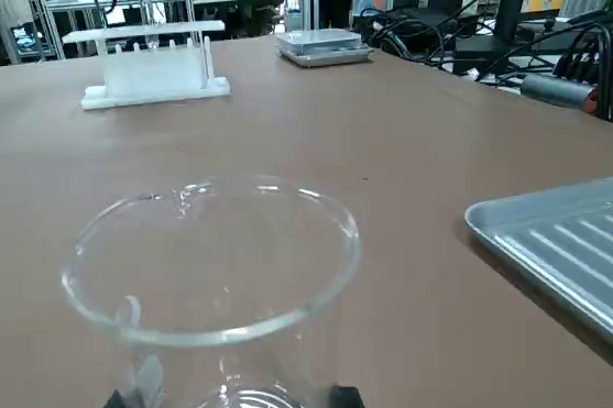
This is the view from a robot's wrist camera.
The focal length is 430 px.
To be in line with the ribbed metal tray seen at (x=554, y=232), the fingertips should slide 7.8 inches right.
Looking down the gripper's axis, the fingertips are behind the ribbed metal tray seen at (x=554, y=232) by 5.1 inches.
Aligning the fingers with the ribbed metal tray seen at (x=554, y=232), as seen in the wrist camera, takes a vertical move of 2.0 inches up.
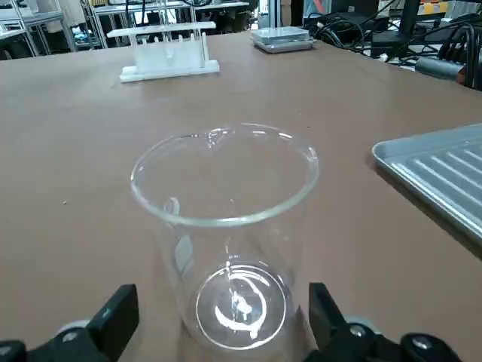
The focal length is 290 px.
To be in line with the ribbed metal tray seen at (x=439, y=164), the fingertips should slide 8.0 inches right.
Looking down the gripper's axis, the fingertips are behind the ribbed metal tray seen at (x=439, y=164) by 5.5 inches.
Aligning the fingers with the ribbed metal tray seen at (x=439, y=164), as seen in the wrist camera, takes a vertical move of 2.2 inches up.
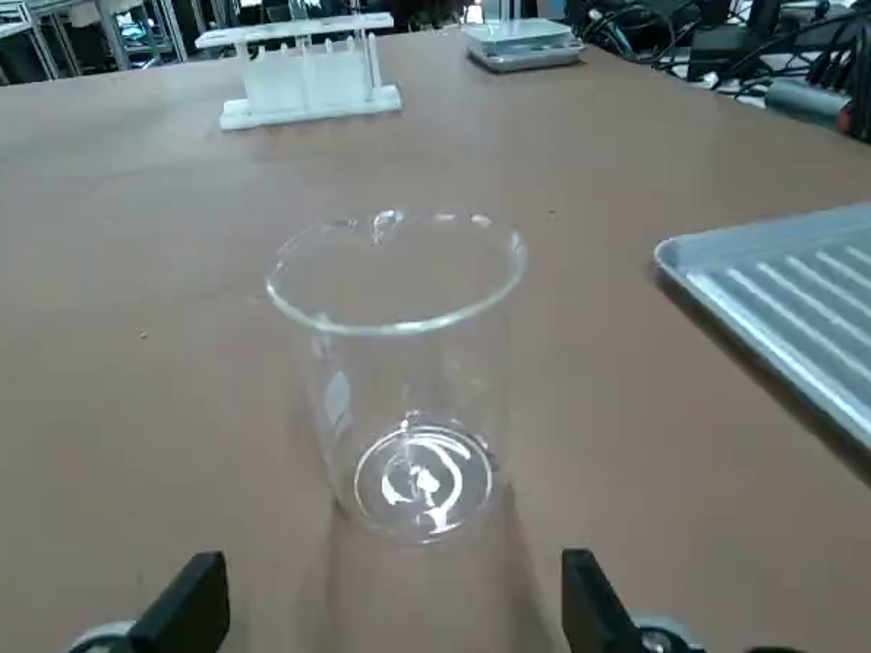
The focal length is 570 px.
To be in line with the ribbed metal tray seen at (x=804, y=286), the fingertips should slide 8.6 inches right.
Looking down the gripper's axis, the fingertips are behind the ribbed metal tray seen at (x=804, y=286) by 6.7 inches.
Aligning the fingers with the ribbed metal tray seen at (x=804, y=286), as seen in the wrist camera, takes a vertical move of 2.9 inches up.
